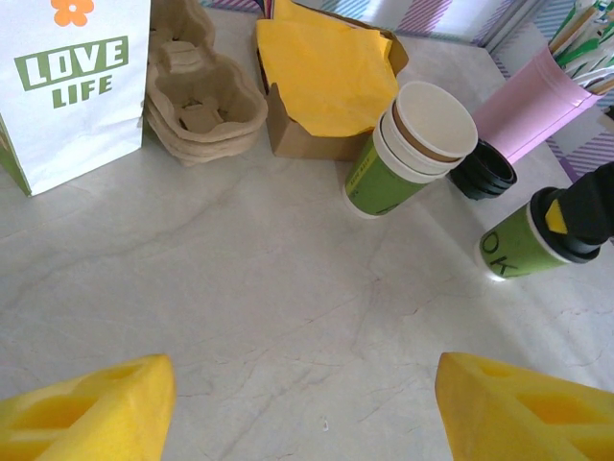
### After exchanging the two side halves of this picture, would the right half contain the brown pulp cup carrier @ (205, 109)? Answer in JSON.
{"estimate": "yes"}

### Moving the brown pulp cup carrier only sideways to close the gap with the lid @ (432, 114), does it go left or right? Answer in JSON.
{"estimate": "right"}

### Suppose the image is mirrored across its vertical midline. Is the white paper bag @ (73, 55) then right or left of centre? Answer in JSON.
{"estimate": "right"}

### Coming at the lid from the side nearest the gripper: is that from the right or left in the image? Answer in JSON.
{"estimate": "left"}

